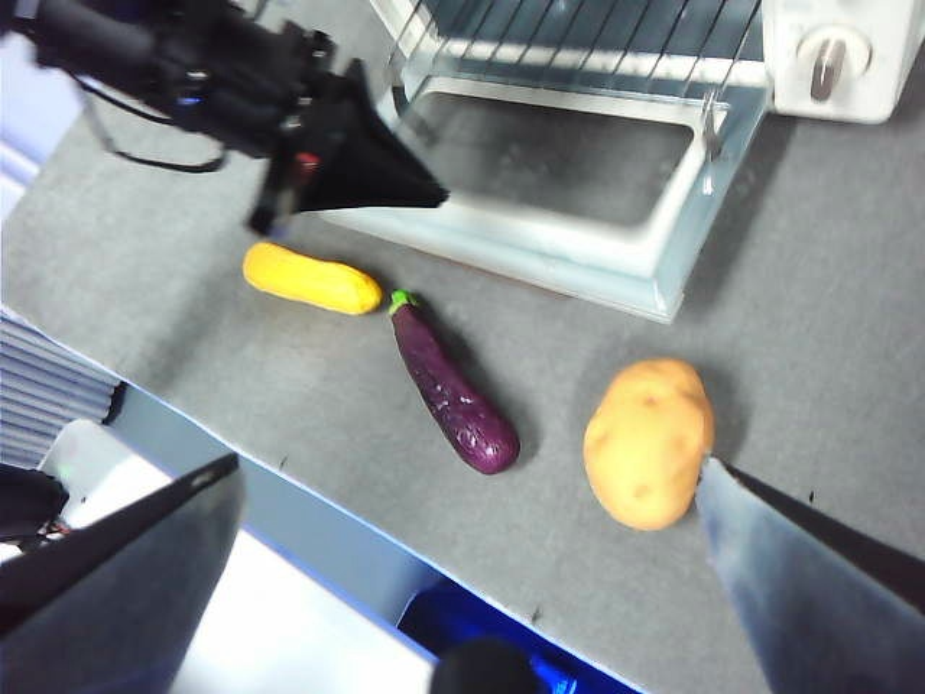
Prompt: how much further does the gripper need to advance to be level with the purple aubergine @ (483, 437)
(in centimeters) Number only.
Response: 23.2

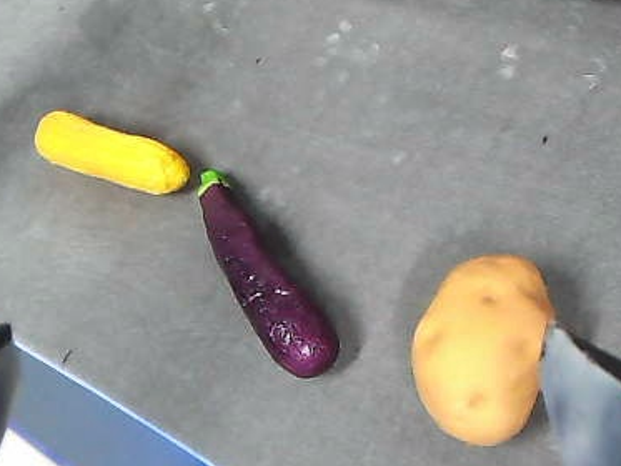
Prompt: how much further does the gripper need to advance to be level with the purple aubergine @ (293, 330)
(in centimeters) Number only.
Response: 23.8

